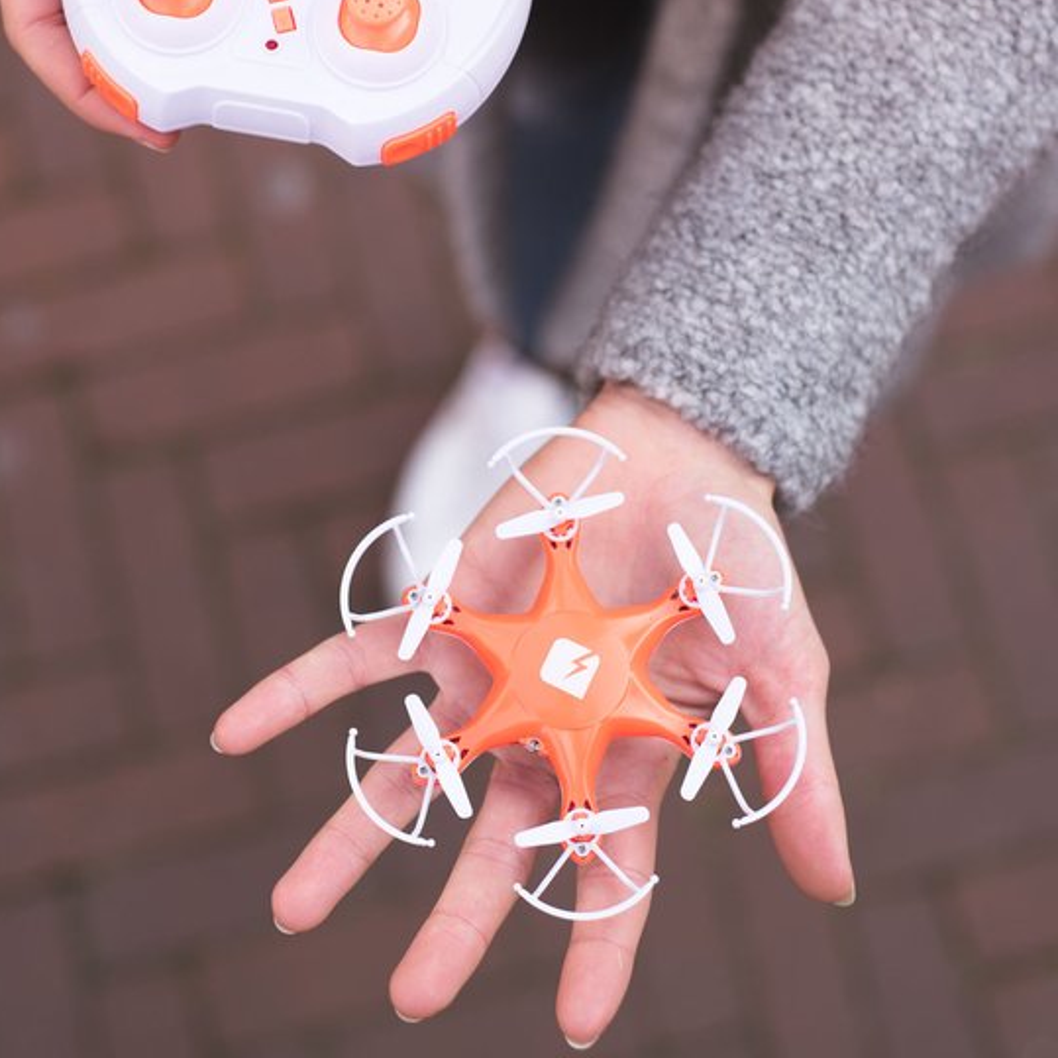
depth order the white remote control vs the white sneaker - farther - the white sneaker
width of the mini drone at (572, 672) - 5.4 inches
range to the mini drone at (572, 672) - 27.1 inches
